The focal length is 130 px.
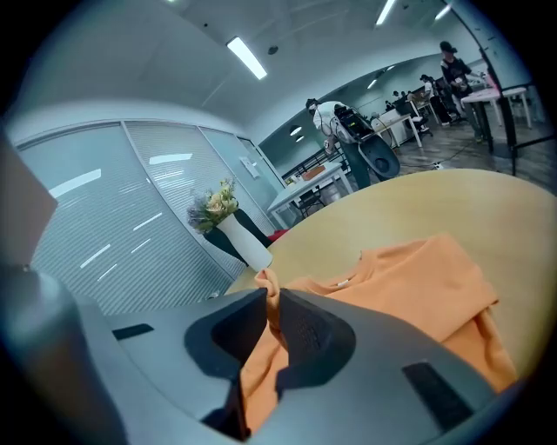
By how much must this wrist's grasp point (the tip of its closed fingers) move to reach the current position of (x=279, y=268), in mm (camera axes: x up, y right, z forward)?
(-92, 22, 320)

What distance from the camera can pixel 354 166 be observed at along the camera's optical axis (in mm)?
1222

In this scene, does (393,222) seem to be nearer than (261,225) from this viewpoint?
Yes

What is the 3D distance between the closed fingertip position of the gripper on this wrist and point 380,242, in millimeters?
273

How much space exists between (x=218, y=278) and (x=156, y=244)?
505 millimetres

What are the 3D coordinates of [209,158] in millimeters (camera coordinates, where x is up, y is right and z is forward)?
(835, -828, 1440)

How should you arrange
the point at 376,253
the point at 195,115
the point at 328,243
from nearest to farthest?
the point at 376,253, the point at 328,243, the point at 195,115

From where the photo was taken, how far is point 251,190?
1.956 metres

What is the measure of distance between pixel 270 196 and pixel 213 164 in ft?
3.892

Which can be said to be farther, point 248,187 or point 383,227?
point 248,187

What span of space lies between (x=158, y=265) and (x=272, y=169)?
3.354 meters

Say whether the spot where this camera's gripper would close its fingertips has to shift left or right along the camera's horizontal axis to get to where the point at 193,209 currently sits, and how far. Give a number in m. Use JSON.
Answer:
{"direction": "left", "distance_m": 0.226}

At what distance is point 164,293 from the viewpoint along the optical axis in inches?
22.46

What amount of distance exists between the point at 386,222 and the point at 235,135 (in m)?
3.128

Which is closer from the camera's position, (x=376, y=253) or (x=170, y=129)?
(x=376, y=253)

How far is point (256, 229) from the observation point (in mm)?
713

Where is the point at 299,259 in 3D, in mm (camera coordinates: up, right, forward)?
(-108, 76, 397)

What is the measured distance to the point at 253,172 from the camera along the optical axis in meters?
2.314

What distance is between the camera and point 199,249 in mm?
897

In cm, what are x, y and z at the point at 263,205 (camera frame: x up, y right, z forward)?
(30.4, -19.0, 202.4)

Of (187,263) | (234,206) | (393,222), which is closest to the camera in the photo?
(393,222)

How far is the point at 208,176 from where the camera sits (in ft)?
4.274

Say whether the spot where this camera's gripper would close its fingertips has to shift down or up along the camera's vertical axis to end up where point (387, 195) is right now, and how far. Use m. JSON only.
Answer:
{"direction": "up", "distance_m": 0.150}

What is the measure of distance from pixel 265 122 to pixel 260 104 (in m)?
0.491

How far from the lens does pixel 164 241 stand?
706 mm

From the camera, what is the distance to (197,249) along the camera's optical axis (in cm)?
88.6

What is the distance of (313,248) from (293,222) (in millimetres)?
2071
